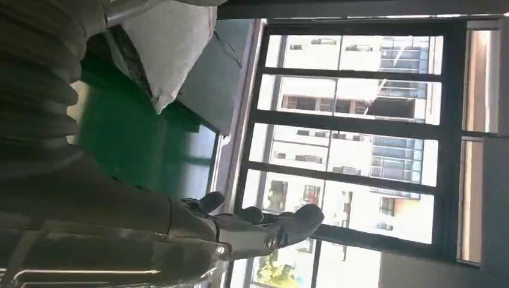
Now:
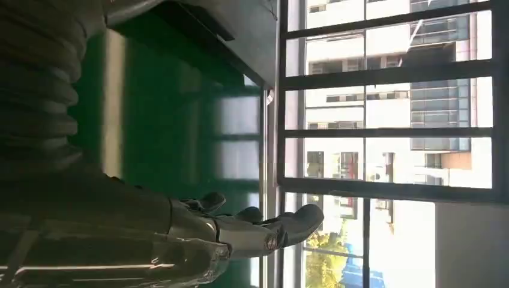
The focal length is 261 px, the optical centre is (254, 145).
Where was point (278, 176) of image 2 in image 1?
[236, 206]
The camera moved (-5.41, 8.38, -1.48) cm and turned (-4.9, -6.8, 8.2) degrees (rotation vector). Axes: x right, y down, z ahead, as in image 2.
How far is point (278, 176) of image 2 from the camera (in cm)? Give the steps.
Same point in image 1: (236, 206)
Lens distortion: small
Without the rotation = (236, 206) rotated by (4.9, 6.8, -8.2) degrees = (274, 183)
Parallax in y = 183 - 176 = 7 px, too small to triangulate
Depth by eye: about 290.2 cm
